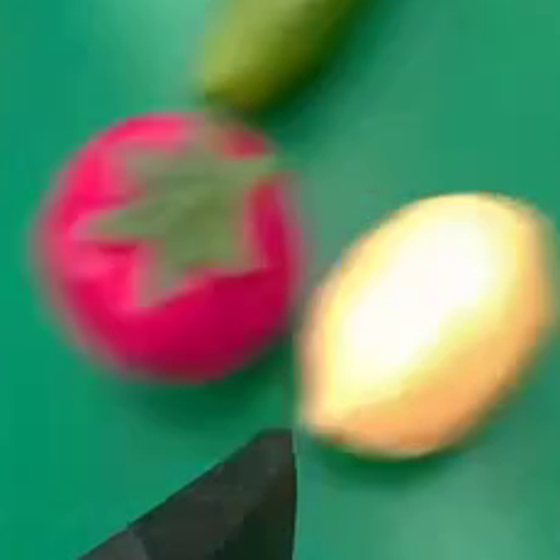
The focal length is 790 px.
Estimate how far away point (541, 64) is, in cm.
28.1
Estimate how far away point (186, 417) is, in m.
0.231
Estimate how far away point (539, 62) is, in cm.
28.2
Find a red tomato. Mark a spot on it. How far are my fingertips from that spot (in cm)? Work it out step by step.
Where the fingertips would meet: pixel (440, 462), depth ≈ 11.0 cm
Red tomato: pixel (169, 234), depth ≈ 18.5 cm
Ahead = object depth - fingertip depth = 18.5 - 11.0 = 7.5 cm
Right of the fingertips ≈ -5.6 cm
Down from the fingertips ≈ -4.0 cm
Total distance = √(ahead² + right² + down²) = √(7.5² + (-5.6)² + (-4.0)²) = 10.2 cm
